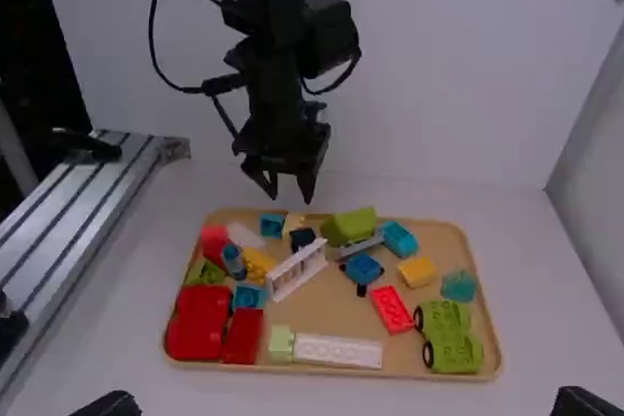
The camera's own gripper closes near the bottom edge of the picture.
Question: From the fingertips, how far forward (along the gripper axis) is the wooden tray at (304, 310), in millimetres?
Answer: That'd be 370 mm.

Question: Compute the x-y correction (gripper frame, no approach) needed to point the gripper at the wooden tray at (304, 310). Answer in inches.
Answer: Go 2.0 in left and 8.5 in down.

